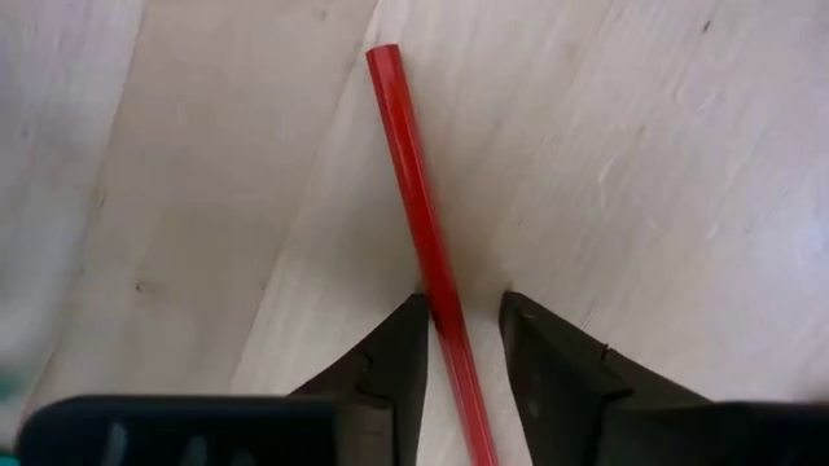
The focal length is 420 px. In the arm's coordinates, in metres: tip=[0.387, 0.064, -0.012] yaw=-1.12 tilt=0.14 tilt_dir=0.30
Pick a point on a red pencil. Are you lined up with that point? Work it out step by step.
Red pencil: at (413, 181)
Going straight down, the gripper lands at: (457, 310)
Gap right in the image ≈ -0.011 m
Gap up in the image ≈ 0.034 m
Image right, in the arm's axes = (cos(yaw), sin(yaw)) = (cos(-1.12), sin(-1.12)) = (0.436, -0.900)
Image up, in the arm's axes = (-sin(yaw), cos(yaw)) = (0.900, 0.436)
Move = gap right · image right + gap up · image up = -0.011 · (0.436, -0.900) + 0.034 · (0.900, 0.436) = (0.026, 0.025) m
Target = tip + move = (0.387, 0.064) + (0.026, 0.025) = (0.413, 0.089) m
Distance to move = √(0.026² + 0.025²) = 0.036 m
Lined up (within 0.02 m)? 0.036 ≥ 0.02, so no
